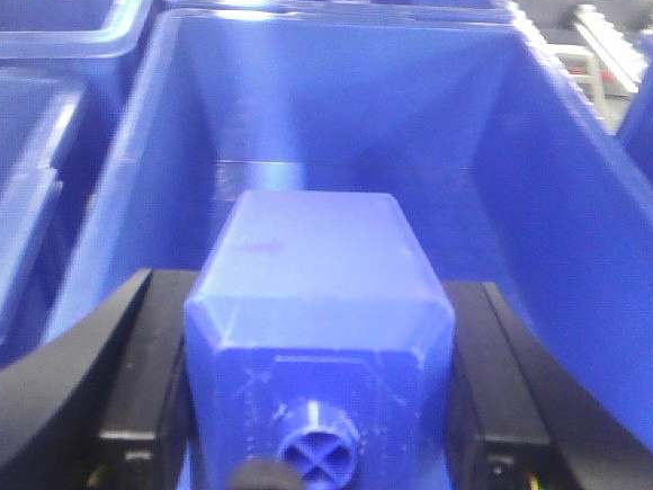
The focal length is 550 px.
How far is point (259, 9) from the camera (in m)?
0.522
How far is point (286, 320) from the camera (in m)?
0.082
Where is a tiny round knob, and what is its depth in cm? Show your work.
Position in the image: (318, 452)
Opposite edges: (281, 443), (357, 448)
Apparent size = √((357 - 281)² + (448 - 443)²) = 76 px
Physical size ≈ 1.1 cm
Distance from the camera = focal length · physical size / apparent size = 550 · 1.1 / 76 = 8.0 cm
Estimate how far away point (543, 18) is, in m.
1.031
